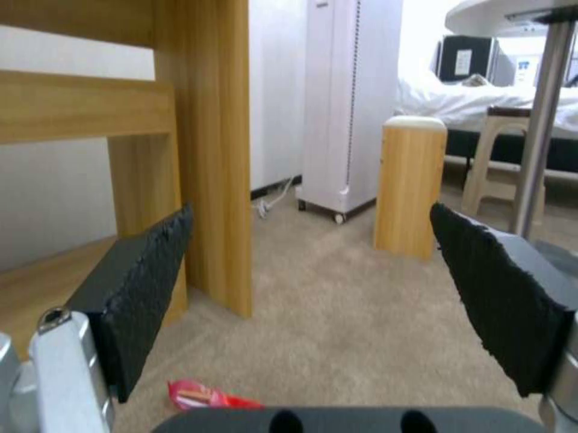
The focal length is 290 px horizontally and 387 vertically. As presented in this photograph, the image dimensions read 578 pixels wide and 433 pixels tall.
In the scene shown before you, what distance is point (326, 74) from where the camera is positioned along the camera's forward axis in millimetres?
1307

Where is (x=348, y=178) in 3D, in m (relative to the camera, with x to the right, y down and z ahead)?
(0.271, -0.132, 1.353)

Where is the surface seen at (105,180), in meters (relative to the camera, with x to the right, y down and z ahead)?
(-0.665, -0.097, 1.037)

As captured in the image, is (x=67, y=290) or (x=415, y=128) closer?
(x=67, y=290)

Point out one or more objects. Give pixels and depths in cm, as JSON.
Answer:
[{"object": "red wrapper", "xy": [205, 395], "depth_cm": 56.4}]

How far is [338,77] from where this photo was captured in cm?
126.5

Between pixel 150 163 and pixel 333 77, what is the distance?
0.84 metres

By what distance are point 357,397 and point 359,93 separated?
3.195 feet

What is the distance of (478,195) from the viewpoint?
5.229 ft

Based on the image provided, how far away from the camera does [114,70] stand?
1005mm

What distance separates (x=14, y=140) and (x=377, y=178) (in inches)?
57.46

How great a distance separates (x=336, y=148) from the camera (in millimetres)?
1337

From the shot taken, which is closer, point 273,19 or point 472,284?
point 472,284

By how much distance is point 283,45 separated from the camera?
1.73m

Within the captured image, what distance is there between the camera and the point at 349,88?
4.056 ft

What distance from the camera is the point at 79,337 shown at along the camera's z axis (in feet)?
0.20

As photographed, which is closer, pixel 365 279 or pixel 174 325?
pixel 174 325

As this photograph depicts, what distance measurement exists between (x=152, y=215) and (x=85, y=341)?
2.635ft
